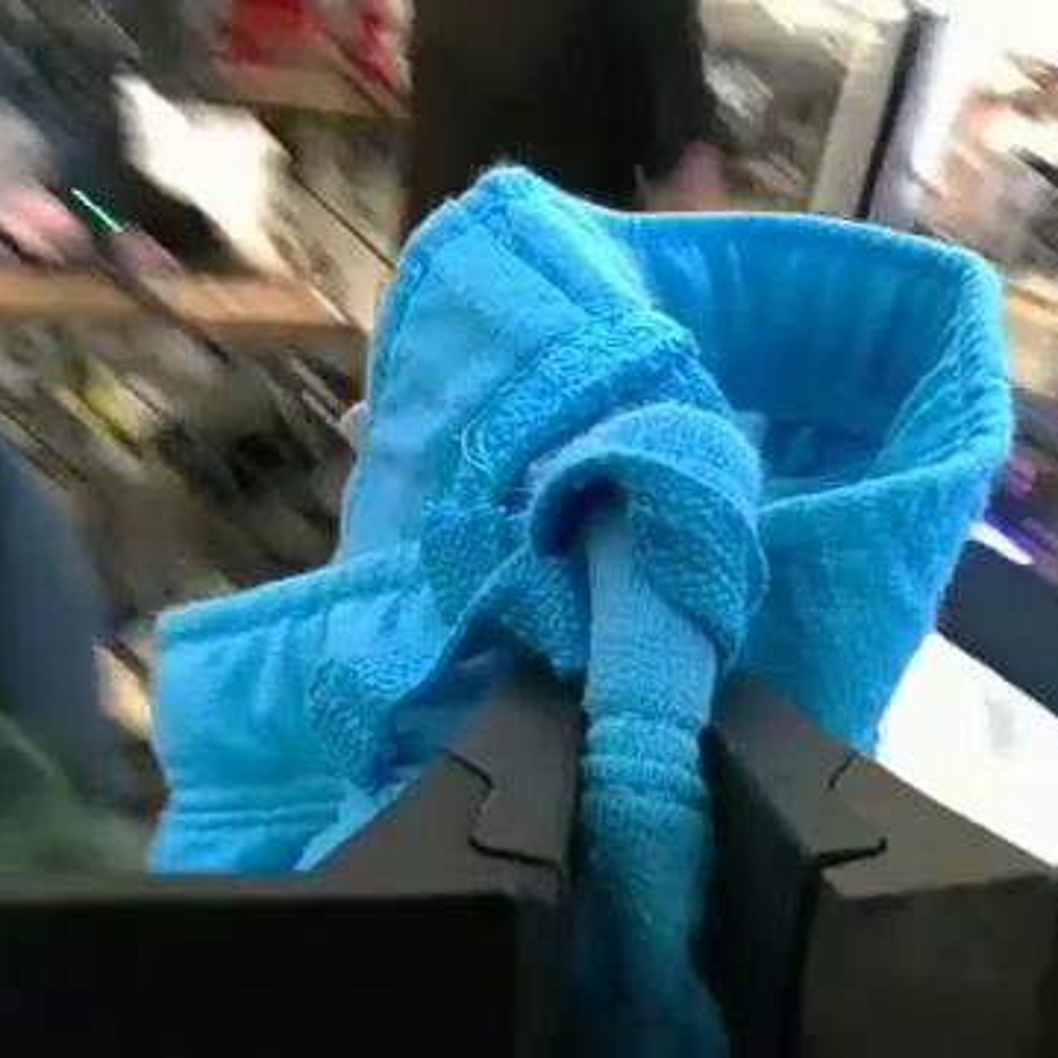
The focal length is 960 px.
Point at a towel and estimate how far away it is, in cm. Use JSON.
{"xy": [636, 559], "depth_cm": 8.8}
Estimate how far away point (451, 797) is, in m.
0.069
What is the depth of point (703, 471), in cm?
8.7
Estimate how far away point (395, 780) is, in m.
0.104
